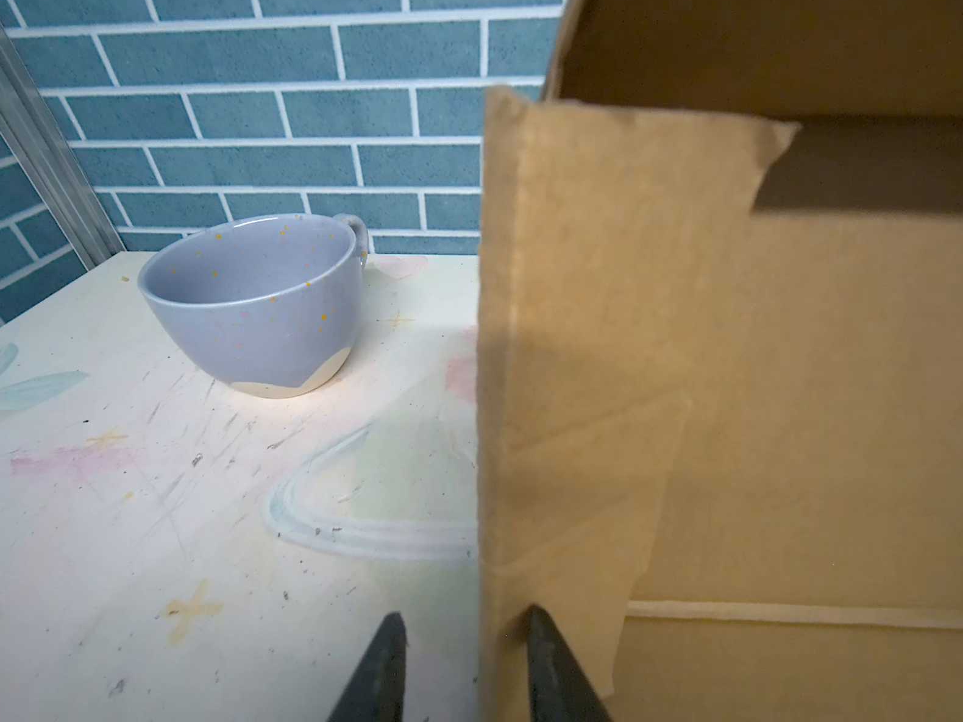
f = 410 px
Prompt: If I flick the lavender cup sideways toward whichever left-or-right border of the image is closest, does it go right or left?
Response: Left

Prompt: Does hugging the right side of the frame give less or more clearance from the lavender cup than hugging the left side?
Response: More

